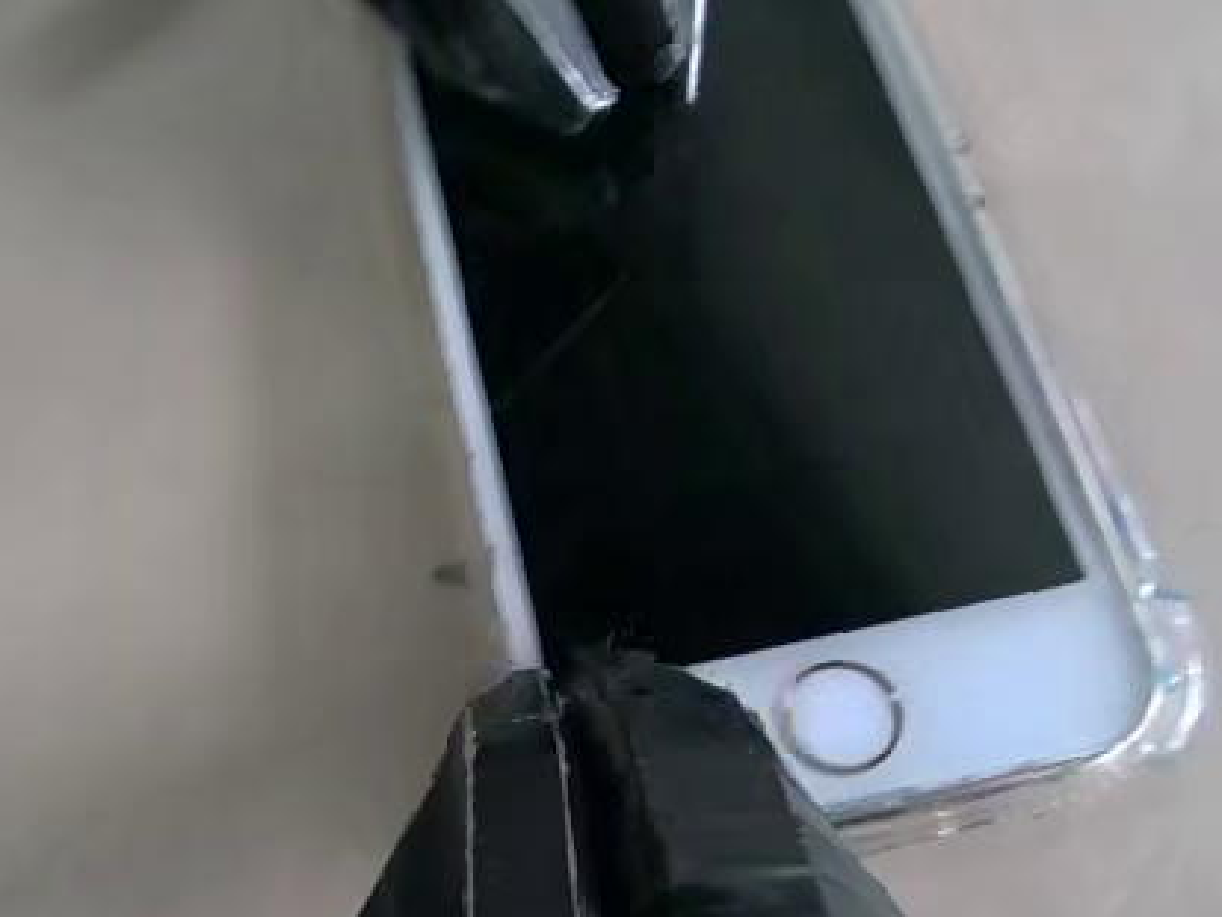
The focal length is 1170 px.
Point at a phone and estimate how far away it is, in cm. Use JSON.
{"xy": [619, 279], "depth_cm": 11.6}
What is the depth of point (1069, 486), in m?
0.108
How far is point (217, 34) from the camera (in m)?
0.136
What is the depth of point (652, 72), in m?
0.121
